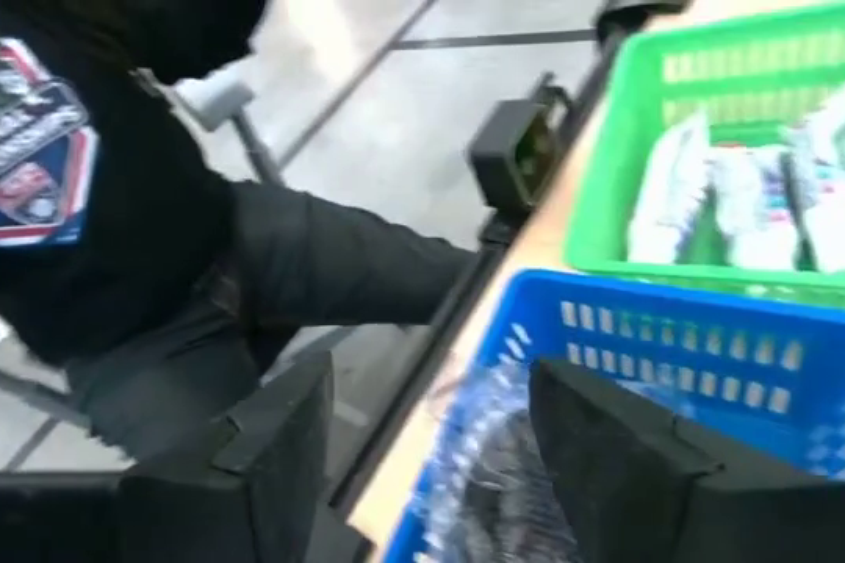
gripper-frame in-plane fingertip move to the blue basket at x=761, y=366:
right: 11.5 cm, then down: 2.8 cm
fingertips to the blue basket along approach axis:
4.9 cm
